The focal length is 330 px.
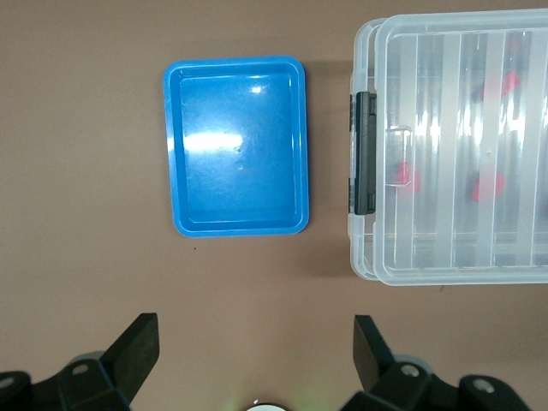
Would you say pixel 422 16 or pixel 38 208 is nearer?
pixel 422 16

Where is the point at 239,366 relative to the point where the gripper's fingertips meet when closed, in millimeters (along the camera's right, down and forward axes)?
(-71, 278, 552)

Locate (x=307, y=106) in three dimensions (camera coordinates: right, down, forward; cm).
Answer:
(6.0, -19.9, 64.2)

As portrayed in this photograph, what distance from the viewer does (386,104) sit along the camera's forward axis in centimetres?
47.7

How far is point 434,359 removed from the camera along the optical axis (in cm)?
71.0

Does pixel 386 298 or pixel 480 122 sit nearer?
pixel 480 122

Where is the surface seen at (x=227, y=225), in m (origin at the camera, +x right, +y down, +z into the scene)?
(-0.099, 0.033, 0.667)

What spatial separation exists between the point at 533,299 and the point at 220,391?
0.695 metres

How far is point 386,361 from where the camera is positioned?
114 mm

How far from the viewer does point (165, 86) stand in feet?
2.018

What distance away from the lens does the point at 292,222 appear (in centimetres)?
65.5

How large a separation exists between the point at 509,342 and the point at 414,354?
0.202 m

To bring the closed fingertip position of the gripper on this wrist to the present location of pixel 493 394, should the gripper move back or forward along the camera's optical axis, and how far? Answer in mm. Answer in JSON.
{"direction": "back", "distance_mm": 73}

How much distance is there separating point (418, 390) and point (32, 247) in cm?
80.7

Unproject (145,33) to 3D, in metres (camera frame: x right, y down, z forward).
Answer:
(-0.251, -0.334, 0.627)

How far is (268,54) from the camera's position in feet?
2.067

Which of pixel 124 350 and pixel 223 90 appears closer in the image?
pixel 124 350

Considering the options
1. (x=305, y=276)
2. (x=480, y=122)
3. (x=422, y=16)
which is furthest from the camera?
(x=305, y=276)

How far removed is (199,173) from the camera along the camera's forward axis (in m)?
0.661

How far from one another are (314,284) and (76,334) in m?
0.523

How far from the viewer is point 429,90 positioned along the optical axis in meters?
0.488

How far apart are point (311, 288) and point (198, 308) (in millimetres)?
242

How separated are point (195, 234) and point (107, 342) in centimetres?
32.2

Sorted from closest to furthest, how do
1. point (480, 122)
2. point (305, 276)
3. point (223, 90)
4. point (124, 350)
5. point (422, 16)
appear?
point (124, 350) < point (422, 16) < point (480, 122) < point (223, 90) < point (305, 276)

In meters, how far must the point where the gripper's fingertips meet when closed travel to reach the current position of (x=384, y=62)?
0.426

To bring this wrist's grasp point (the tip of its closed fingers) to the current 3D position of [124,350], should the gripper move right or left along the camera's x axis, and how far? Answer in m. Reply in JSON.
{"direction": "left", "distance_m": 0.044}

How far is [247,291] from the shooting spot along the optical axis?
694mm
